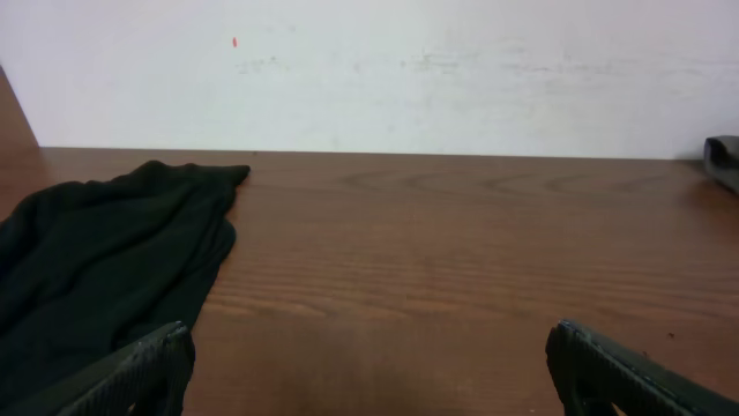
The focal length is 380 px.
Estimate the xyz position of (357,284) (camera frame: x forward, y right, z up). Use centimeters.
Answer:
(35.2, -1.4, -7.1)

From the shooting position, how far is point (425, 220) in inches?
17.71

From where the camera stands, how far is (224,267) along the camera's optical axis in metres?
0.367

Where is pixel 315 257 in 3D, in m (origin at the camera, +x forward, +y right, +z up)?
(0.384, -0.058, -0.049)

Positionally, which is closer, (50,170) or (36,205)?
(36,205)

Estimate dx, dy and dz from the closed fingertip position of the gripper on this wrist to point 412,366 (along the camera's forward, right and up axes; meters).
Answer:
(0.183, 0.031, -0.084)

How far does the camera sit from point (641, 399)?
0.065 meters

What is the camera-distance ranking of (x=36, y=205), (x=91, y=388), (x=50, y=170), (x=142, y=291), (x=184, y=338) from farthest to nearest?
(x=50, y=170) → (x=36, y=205) → (x=142, y=291) → (x=184, y=338) → (x=91, y=388)

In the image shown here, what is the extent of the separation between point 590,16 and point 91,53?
2.377 ft

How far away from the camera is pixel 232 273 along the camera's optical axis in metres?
0.360

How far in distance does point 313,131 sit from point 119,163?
300 millimetres

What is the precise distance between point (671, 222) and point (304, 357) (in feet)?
1.525

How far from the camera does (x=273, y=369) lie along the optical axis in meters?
0.273

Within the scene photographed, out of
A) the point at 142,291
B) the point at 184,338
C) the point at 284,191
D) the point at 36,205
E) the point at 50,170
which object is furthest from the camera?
the point at 50,170

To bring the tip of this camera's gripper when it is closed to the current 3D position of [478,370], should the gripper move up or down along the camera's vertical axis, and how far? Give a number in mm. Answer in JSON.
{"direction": "down", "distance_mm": 86}

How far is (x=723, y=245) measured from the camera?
1.376ft

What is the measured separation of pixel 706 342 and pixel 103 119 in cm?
80.8

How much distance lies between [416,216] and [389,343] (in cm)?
19.2

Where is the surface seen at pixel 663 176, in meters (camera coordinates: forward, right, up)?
(0.570, 0.446, 0.050)

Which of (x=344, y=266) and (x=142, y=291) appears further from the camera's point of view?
(x=344, y=266)

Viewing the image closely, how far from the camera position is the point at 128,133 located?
611 mm

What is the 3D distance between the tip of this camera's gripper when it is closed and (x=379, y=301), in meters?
0.245

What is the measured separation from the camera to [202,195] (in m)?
0.439

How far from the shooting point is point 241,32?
0.535m

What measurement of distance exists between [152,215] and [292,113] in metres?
0.275

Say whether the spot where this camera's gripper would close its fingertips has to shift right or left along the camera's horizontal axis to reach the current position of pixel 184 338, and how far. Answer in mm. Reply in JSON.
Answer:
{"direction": "left", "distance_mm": 45}

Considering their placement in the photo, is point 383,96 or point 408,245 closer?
point 408,245
